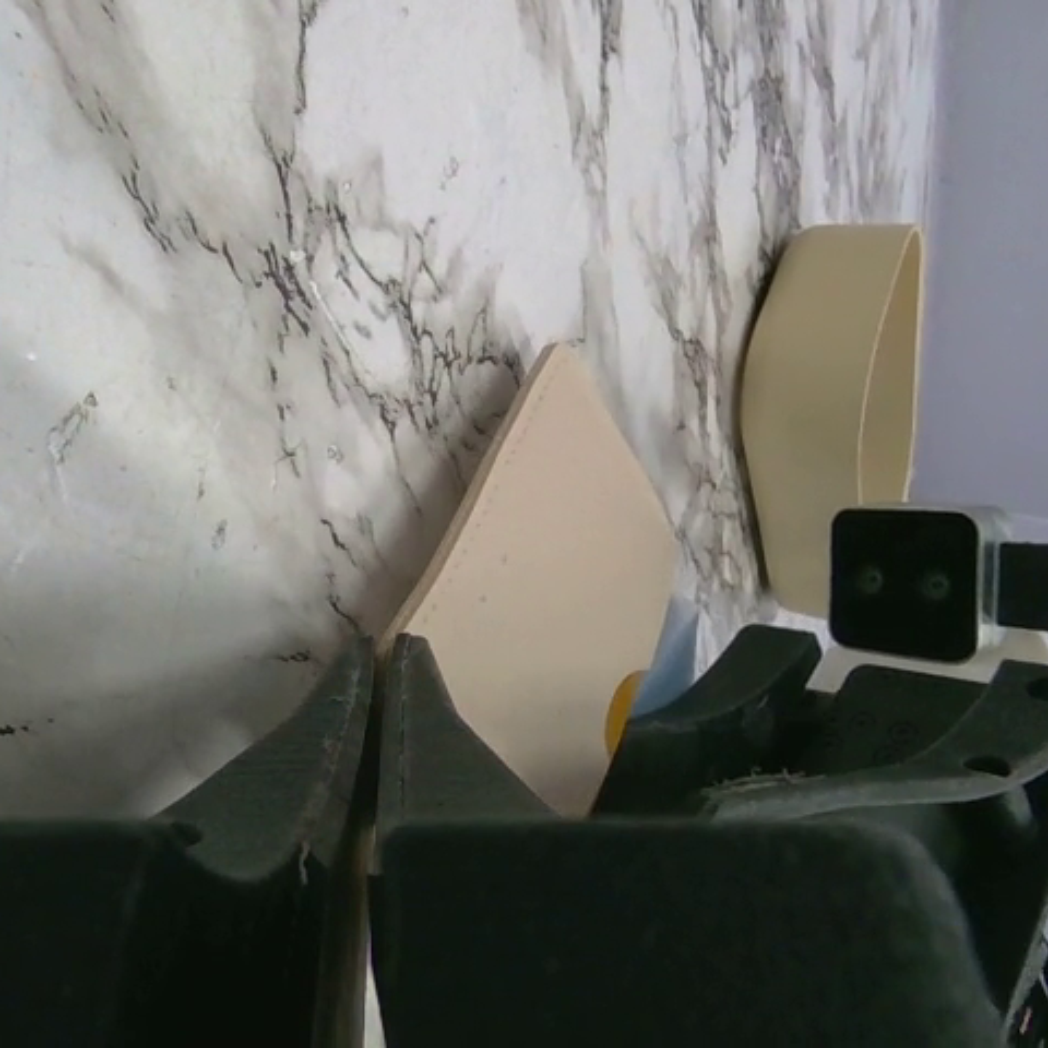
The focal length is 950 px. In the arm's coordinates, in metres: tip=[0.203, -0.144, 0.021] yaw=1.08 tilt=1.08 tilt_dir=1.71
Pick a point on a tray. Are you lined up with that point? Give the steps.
Tray: at (830, 394)
Where the gripper would land if lowered vertically: (315, 634)
Error right in the image ≈ 0.223 m
Error up in the image ≈ 0.011 m
Image right, in the arm's axes = (cos(yaw), sin(yaw)) = (cos(1.08), sin(1.08)) = (0.471, 0.882)
Image up, in the arm's axes = (-sin(yaw), cos(yaw)) = (-0.882, 0.471)
Move = error right × image right + error up × image up = 0.223 × (0.471, 0.882) + 0.011 × (-0.882, 0.471) = (0.095, 0.202) m
Goal = tip + move = (0.203, -0.144) + (0.095, 0.202) = (0.298, 0.058) m
Length of the move = √(0.095² + 0.202²) = 0.223 m
Lined up (within 0.02 m)? 0.223 ≥ 0.02, so no
